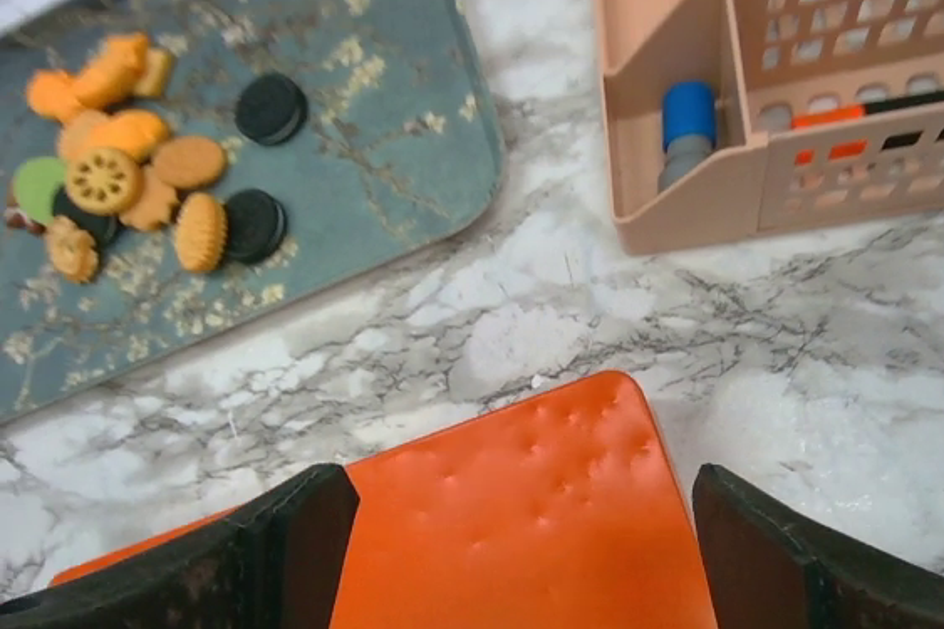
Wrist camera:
Considering the black round cookie near [270, 113] and the tray near [393, 165], the one nearest the gripper tips turns out to be the tray.
Measured from the fingertips, the orange biscuit near [203, 218] is 340 millimetres away.
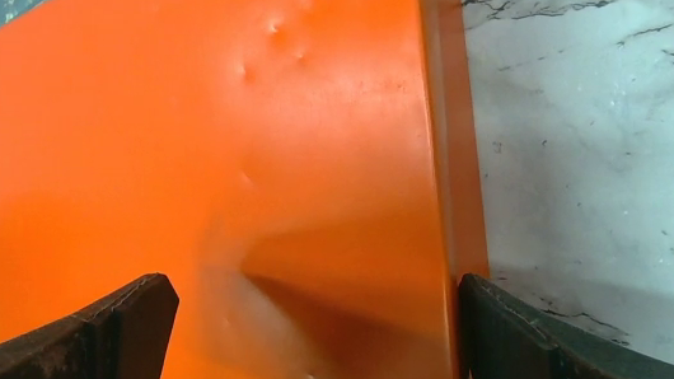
Measured from the fingertips, the orange box near [232, 116] is 58 millimetres away.
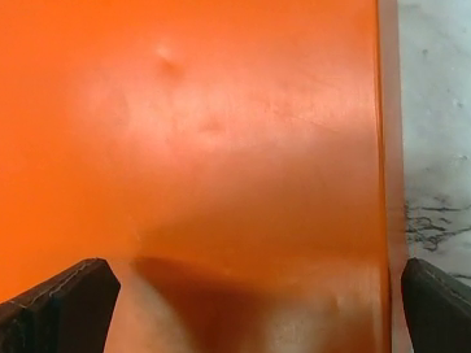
Measured from the fingertips, the orange box near [145, 82] is 63 millimetres away.
